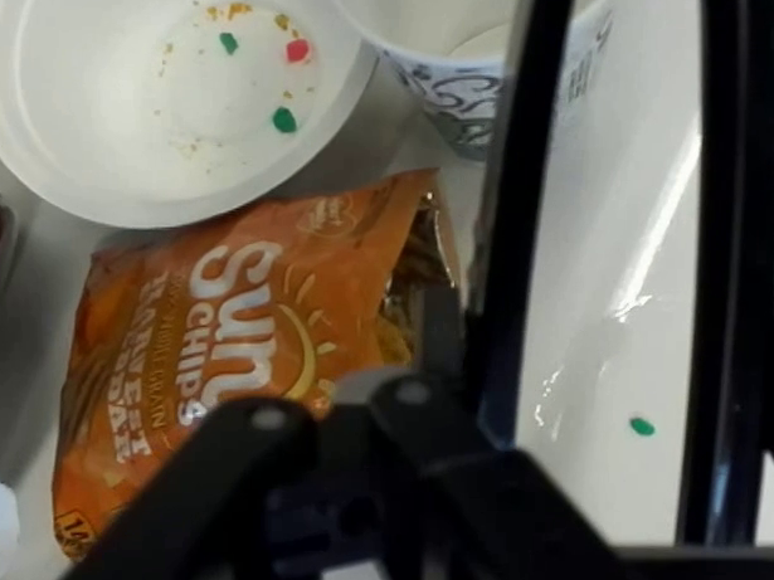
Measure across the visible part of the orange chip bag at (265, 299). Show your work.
Actual size ≈ 14.8 cm
Edges: (60, 421), (436, 199)
Apparent size = sqrt((436 - 60)^2 + (421 - 199)^2) = 437 px
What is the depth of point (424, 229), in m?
0.313
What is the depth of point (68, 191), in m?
0.322
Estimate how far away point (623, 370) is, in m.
0.326
